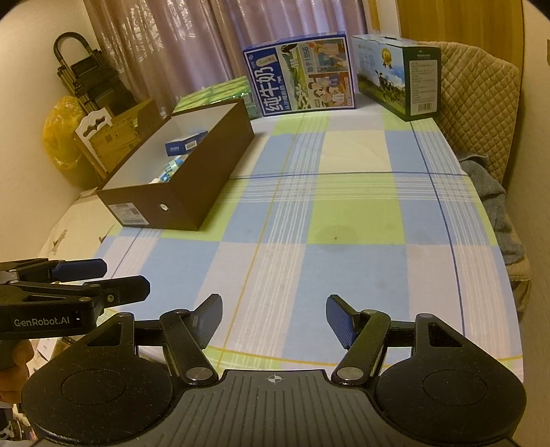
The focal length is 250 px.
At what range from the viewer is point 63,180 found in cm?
133.4

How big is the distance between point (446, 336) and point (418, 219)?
347 mm

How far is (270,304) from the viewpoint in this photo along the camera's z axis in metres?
0.34

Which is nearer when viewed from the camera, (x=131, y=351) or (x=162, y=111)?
(x=131, y=351)

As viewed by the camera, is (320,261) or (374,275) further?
(320,261)

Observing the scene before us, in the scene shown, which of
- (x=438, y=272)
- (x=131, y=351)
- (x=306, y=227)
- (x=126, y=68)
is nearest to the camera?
(x=131, y=351)

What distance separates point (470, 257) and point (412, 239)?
0.10 metres

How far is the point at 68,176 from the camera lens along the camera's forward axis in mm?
1361

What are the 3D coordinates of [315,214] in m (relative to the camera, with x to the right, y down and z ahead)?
(0.068, -0.039, 0.425)

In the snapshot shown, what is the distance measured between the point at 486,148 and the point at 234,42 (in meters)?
1.48

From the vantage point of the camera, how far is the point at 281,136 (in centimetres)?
62.7

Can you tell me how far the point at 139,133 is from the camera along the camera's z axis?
115.6 cm

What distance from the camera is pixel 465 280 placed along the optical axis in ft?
0.91

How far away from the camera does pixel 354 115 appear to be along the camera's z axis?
24.60 inches

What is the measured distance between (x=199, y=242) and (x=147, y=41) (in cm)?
183.2

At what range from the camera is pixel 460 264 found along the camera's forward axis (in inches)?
11.52

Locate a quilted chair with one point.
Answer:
(481,103)

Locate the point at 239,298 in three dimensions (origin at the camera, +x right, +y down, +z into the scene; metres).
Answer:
(-0.049, 0.086, 0.352)
